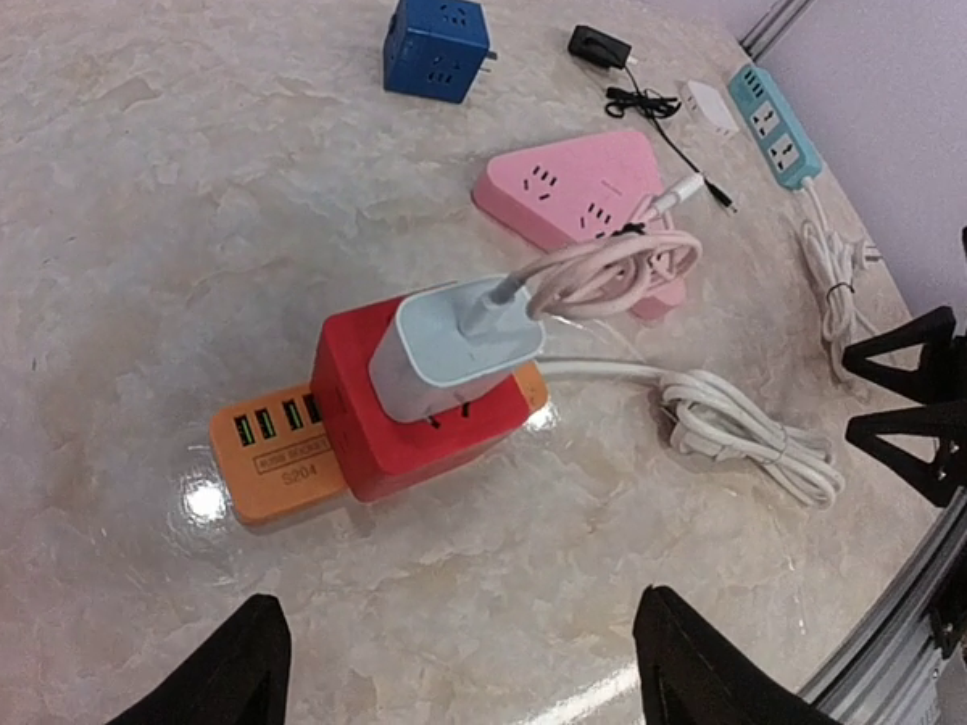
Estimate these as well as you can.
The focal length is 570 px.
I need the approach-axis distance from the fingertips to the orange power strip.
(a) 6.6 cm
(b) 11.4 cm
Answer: b
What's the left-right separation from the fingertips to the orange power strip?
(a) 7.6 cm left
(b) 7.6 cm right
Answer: a
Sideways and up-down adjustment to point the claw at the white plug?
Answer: 0.1 cm left; 1.9 cm up
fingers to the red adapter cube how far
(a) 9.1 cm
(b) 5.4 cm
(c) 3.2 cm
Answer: a
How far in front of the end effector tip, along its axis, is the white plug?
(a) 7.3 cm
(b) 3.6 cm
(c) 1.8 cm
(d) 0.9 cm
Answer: a
